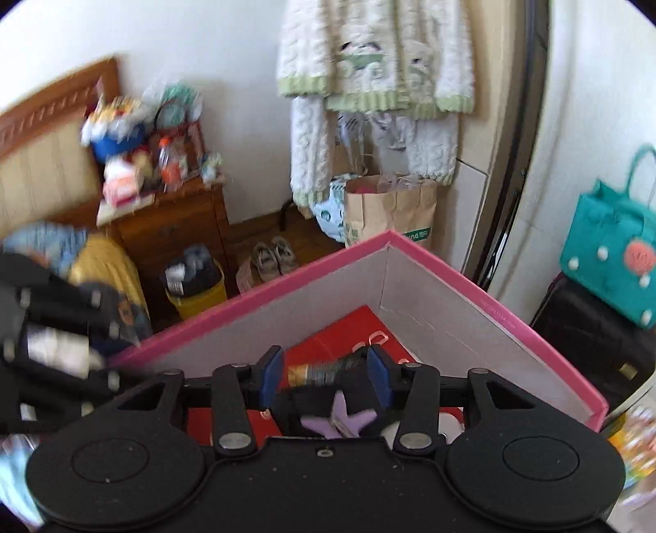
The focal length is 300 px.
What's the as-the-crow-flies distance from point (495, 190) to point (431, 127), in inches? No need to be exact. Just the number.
13
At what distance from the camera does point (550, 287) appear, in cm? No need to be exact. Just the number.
60
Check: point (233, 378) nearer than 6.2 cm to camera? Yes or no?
no
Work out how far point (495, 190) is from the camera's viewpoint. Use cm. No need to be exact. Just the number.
94
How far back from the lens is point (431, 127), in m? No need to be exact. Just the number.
0.88
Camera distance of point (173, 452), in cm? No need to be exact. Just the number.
5
